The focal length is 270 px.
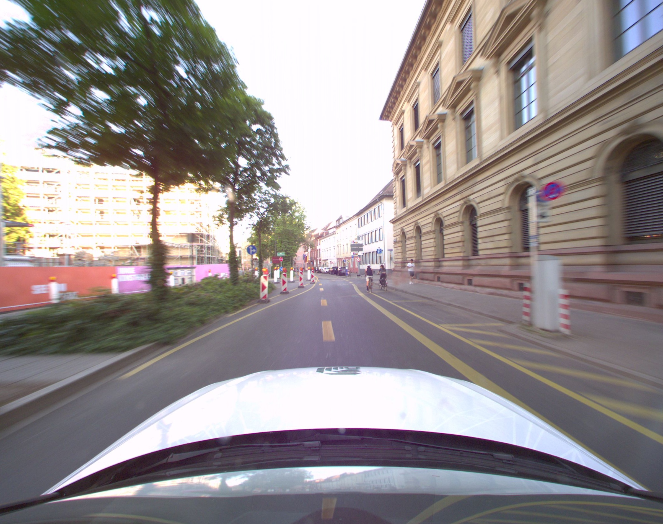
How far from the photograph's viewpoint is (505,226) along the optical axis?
1074 centimetres

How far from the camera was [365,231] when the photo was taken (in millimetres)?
47698

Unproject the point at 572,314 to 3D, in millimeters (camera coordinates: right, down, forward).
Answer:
(6339, 1355, 6950)

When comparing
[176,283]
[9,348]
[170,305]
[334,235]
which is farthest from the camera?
[334,235]

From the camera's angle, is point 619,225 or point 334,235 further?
point 334,235

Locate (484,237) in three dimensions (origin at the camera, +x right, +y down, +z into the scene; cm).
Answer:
(694, -111, 1207)

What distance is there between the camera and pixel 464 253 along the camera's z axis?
13969 millimetres

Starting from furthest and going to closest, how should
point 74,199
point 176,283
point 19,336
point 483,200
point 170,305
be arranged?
point 74,199, point 176,283, point 483,200, point 170,305, point 19,336

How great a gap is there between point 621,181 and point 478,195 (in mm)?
5603

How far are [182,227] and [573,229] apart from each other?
5399 cm

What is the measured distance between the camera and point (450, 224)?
1506 cm

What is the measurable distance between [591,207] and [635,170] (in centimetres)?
111

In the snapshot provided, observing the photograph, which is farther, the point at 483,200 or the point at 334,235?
the point at 334,235

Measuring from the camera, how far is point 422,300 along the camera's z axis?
1182 cm

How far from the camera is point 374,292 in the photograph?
15584mm

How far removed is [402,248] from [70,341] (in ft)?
74.1

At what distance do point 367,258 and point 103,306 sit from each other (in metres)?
43.1

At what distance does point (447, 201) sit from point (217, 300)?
42.8 feet

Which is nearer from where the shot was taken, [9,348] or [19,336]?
[9,348]

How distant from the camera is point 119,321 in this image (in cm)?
524

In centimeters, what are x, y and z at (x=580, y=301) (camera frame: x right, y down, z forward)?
(705, 111, 748)

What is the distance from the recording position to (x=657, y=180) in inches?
245

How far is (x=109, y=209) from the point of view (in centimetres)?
4511
